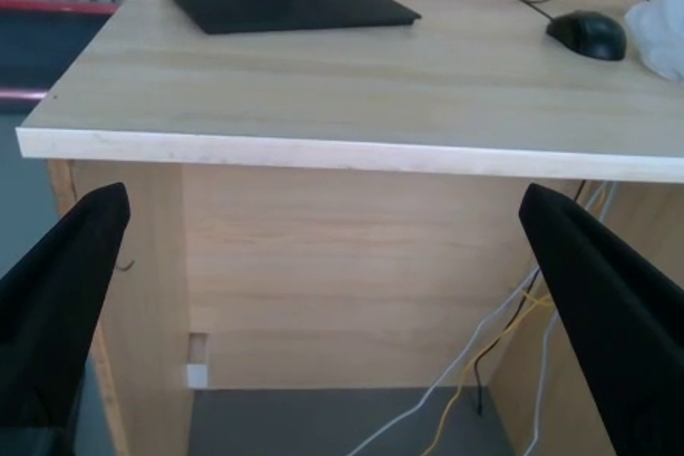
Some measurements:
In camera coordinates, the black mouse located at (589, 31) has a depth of 465 millimetres.
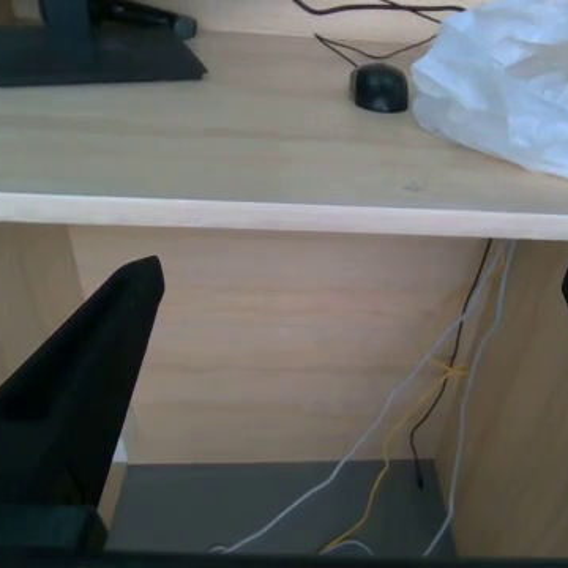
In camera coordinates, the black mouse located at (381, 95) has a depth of 458 millimetres.
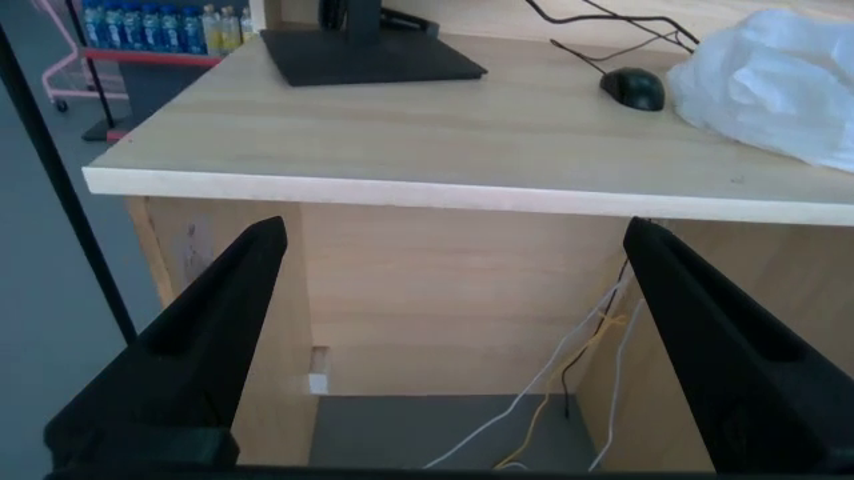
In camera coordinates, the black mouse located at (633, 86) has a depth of 459 millimetres.
